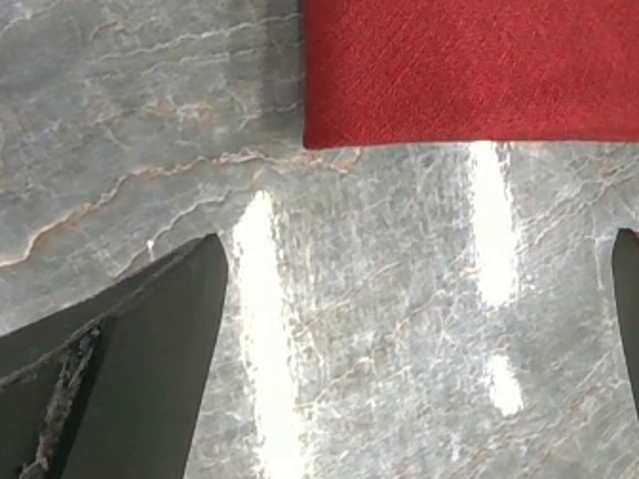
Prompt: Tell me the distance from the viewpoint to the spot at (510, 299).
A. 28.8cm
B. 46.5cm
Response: A

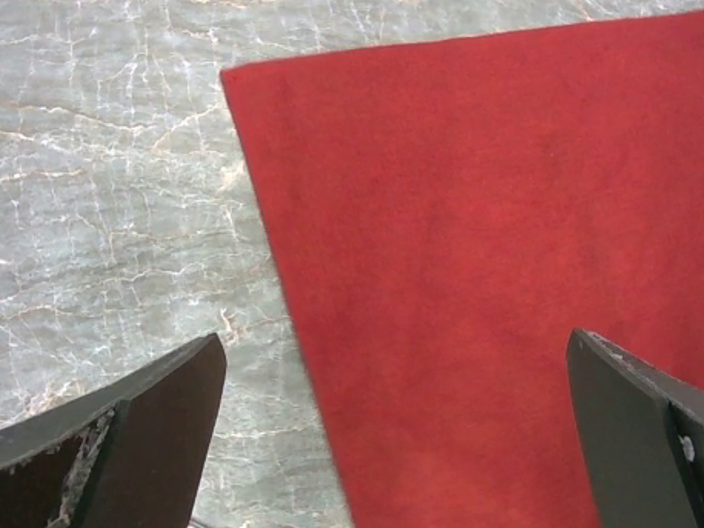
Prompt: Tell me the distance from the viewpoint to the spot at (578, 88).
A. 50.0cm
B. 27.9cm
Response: A

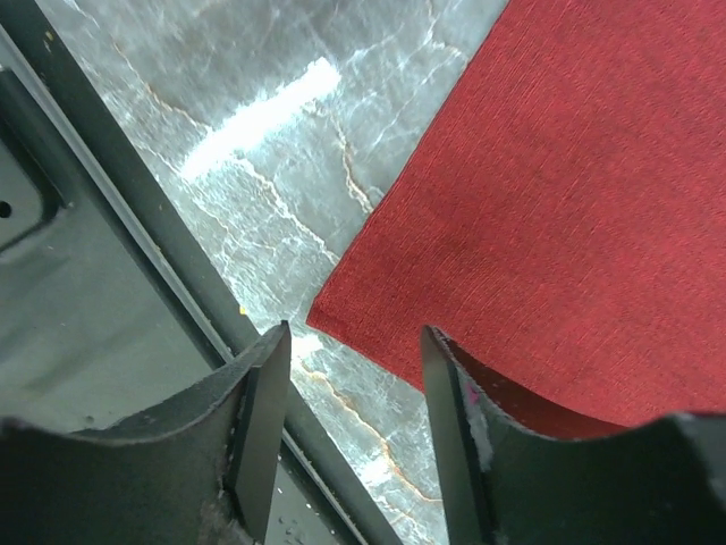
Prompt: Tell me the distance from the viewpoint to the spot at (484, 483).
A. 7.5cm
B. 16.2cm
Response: A

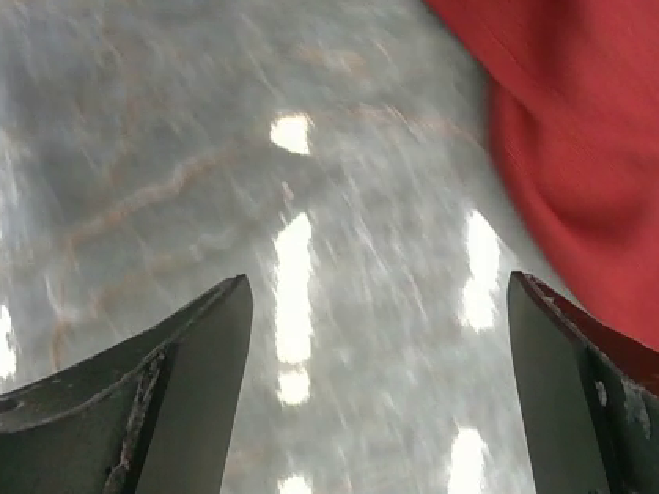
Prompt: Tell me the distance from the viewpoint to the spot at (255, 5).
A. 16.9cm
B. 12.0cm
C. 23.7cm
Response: A

